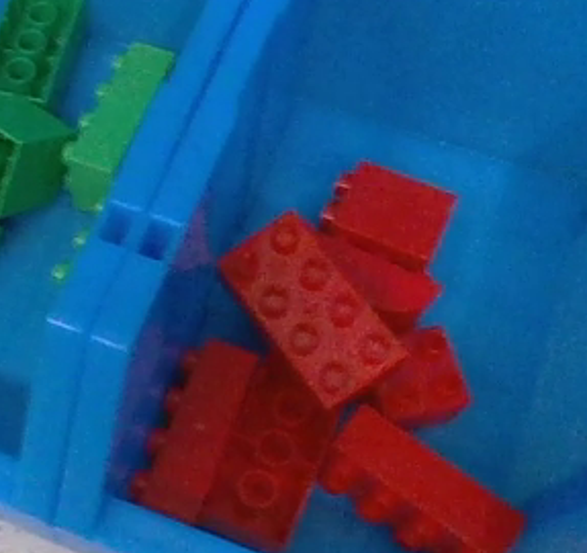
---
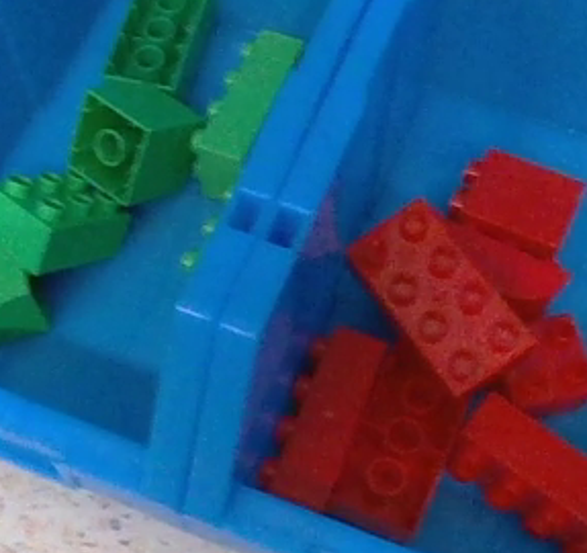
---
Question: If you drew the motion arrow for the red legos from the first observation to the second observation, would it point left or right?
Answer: right

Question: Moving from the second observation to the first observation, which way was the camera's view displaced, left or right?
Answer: right

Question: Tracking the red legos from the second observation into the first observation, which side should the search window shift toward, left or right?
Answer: left

